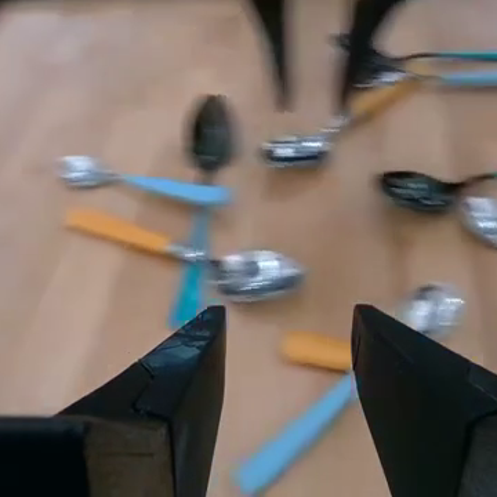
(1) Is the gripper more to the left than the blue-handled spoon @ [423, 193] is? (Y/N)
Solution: Y
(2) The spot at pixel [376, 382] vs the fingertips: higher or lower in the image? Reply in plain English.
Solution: The spot at pixel [376, 382] is lower in the image.
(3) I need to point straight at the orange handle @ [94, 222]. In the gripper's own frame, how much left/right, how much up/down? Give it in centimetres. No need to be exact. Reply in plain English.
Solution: To line the gripper up with the orange handle @ [94, 222] in its own frame, it should move 12 cm to the left and 4 cm down.
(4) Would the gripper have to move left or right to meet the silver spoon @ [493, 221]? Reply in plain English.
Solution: The silver spoon @ [493, 221] is positioned to the gripper's right.
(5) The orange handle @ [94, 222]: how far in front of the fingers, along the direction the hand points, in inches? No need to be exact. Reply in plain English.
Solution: The remaining forward travel before the fingers are even with the orange handle @ [94, 222] is 9 in.
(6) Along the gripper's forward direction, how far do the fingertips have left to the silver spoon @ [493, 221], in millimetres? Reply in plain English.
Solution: Only counting the approach direction, the silver spoon @ [493, 221] is forward of the fingertip plane by 182 mm.
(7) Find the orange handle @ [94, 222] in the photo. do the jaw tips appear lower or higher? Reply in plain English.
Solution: In the photo, the jaw tips appear lower than the orange handle @ [94, 222].
